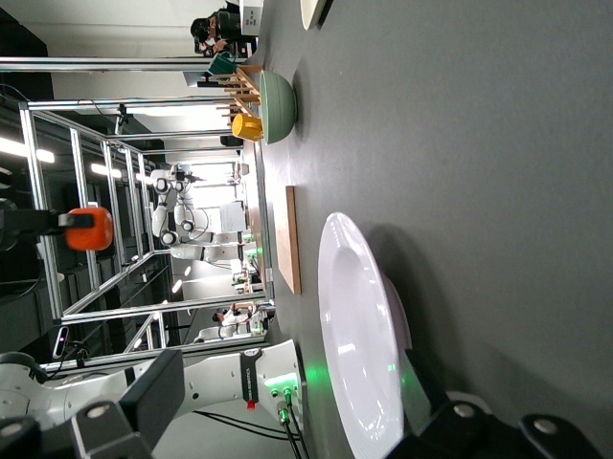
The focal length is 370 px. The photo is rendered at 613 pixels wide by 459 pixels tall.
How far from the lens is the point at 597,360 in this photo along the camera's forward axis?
0.129 metres

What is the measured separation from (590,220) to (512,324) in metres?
0.063

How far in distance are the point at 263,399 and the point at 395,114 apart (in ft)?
2.669

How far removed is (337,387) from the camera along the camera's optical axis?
15.15 inches

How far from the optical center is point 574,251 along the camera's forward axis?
5.28 inches

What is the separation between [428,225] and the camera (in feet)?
0.780

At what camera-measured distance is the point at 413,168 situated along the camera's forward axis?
252 millimetres

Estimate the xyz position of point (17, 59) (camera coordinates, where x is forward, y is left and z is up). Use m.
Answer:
(1.327, 1.054, 0.618)

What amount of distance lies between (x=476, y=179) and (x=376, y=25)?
0.174 m

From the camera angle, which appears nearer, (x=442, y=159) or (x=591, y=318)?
(x=591, y=318)

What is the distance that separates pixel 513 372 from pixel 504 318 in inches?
0.97

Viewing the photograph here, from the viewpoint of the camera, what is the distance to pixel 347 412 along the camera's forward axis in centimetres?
35.7

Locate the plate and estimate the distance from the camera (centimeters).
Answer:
(359, 336), 36.8 centimeters

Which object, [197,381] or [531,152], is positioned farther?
[197,381]

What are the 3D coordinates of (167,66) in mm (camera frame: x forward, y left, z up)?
(1456, 565, 652)

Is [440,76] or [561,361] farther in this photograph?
[440,76]

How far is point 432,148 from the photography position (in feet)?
0.737

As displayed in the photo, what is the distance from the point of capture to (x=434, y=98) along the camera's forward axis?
0.217m
